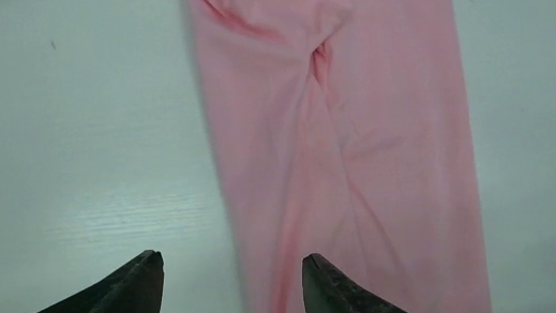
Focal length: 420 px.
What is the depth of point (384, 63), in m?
0.350
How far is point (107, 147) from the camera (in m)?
0.334
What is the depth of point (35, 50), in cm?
33.4
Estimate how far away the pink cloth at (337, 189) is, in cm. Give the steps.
Physical size ~ 21.0 cm
Opposite edges: (230, 209), (473, 166)
Size in pixels = sqrt((473 - 230)**2 + (209 - 166)**2) = 247 px
Depth = focal length * physical size / size in pixels = 420 * 21.0 / 247 = 35.7 cm
